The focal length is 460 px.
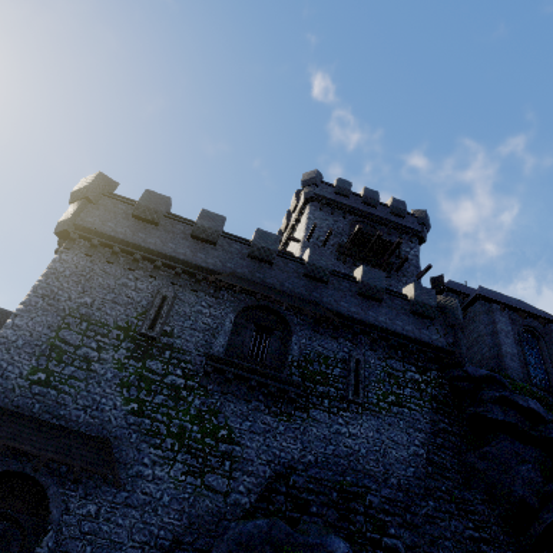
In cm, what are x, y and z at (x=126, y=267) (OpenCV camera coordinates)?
(-689, -45, 2107)

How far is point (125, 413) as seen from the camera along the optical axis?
17.1 m

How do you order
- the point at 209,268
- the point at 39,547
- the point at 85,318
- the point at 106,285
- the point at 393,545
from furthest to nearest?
the point at 209,268
the point at 106,285
the point at 85,318
the point at 393,545
the point at 39,547

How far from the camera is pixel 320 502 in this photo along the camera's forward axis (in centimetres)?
1689

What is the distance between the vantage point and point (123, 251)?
21.4 meters

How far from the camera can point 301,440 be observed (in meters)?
18.5

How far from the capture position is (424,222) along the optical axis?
1524 inches

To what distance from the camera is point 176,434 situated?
56.5 feet

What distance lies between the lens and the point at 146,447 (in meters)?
16.7

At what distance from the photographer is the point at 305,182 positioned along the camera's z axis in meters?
38.1

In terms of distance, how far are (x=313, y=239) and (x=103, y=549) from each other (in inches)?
950

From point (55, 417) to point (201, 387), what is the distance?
207 inches

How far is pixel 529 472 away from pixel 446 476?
332 centimetres

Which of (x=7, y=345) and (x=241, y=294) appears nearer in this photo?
(x=7, y=345)

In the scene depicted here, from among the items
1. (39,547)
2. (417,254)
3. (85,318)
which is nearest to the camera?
(39,547)

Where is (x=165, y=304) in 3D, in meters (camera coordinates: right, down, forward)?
(-4.90, 1.20, 20.32)

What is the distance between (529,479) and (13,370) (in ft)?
66.8

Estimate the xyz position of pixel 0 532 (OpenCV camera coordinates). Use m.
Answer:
(-10.80, 9.97, 18.57)

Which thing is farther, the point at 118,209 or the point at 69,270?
the point at 118,209

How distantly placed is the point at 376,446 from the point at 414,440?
194 centimetres

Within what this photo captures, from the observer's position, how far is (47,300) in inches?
745

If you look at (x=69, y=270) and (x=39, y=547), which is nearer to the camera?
(x=39, y=547)

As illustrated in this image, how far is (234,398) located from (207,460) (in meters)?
2.60
